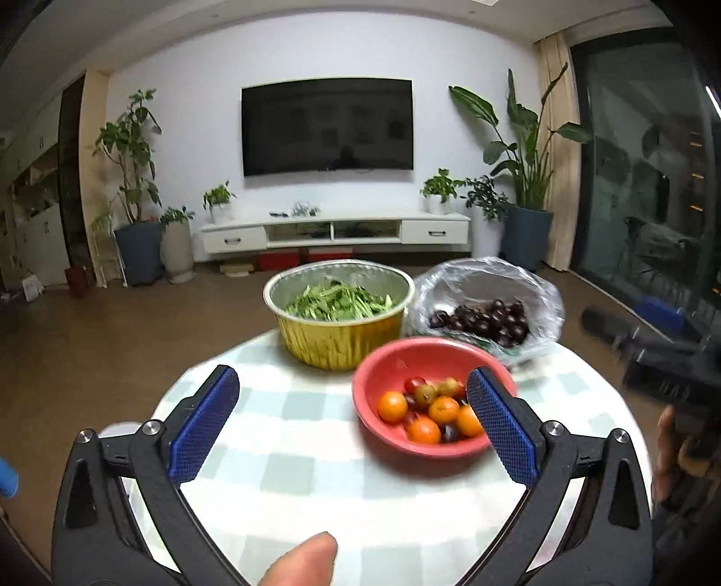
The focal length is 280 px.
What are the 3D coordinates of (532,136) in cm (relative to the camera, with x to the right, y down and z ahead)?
(140.1, -118.4, 157.3)

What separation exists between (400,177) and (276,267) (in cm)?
120.2

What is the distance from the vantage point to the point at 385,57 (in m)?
1.640

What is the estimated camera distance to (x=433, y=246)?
2.296 m

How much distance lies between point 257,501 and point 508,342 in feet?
1.324

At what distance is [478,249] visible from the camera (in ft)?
6.579

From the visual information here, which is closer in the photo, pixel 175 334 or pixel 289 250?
pixel 175 334

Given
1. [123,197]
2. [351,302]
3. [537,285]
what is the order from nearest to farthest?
1. [537,285]
2. [351,302]
3. [123,197]

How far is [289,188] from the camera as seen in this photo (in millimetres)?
2054

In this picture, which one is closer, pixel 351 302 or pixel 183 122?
pixel 351 302

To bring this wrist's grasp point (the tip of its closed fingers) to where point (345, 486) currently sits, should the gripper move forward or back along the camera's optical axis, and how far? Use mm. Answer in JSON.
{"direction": "forward", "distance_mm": 101}

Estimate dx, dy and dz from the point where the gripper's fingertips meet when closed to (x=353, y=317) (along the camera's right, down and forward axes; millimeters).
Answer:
(2, 10, 319)

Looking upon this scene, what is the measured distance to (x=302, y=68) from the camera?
5.438 ft

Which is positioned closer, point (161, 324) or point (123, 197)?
point (161, 324)

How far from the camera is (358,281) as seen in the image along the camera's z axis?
555 mm

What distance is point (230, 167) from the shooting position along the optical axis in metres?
1.941

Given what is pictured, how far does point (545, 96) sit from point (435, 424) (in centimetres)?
209.9

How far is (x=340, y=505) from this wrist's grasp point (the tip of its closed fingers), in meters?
0.192

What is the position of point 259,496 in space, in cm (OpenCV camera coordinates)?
(-9.4, 21.0, 21.2)

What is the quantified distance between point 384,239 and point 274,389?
66.41 inches

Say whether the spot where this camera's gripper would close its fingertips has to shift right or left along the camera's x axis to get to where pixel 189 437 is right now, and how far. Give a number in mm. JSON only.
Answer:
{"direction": "left", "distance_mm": 49}

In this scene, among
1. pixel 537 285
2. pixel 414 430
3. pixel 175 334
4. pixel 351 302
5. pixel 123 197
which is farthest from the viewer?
pixel 123 197

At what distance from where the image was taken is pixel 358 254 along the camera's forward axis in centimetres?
212.2

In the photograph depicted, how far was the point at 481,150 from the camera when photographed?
76.97 inches

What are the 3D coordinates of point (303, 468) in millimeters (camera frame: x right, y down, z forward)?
(-51, 192, 251)

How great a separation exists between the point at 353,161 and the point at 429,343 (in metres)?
1.915

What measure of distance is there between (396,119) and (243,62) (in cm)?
137.3
